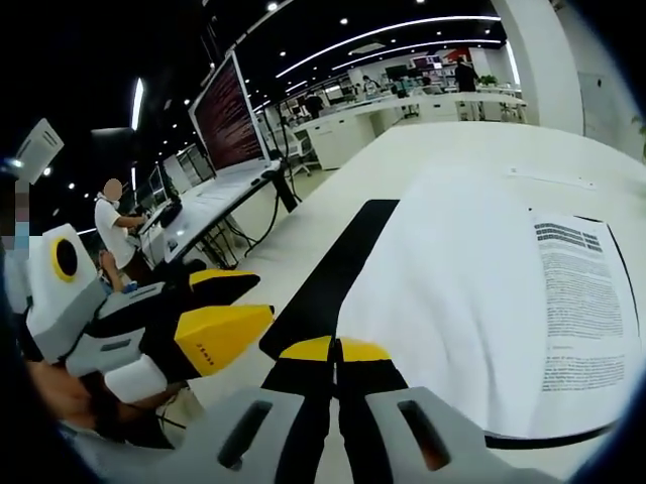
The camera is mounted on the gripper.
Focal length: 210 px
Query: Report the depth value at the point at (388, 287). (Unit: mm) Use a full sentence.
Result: In this image, the depth of the point at (388, 287) is roughly 231 mm.
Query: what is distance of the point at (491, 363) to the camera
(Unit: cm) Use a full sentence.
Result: The point at (491, 363) appears at a camera distance of 11.8 cm.
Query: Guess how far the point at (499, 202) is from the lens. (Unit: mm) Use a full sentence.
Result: The estimated depth of the point at (499, 202) from the camera is 259 mm.
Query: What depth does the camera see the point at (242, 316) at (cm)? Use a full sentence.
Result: The estimated depth of the point at (242, 316) from the camera is 8.5 cm.
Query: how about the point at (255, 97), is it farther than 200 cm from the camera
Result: Yes.
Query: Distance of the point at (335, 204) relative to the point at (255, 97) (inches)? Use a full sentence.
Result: The Euclidean distance from the point at (255, 97) to the point at (335, 204) measures 231.4 in.
